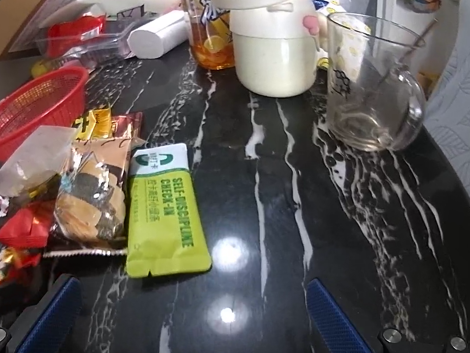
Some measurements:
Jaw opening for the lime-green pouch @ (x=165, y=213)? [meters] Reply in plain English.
The span of the lime-green pouch @ (x=165, y=213) from edge to edge is 0.049 meters.
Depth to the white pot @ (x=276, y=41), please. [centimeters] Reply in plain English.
The white pot @ (x=276, y=41) sits 22.4 centimeters from the camera.
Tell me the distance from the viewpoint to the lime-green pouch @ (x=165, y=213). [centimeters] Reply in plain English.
The range from the camera to the lime-green pouch @ (x=165, y=213) is 18.7 centimeters.
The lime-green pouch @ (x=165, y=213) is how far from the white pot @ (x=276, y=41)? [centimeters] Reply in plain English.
The distance separating the white pot @ (x=276, y=41) and the lime-green pouch @ (x=165, y=213) is roughly 19.3 centimeters.
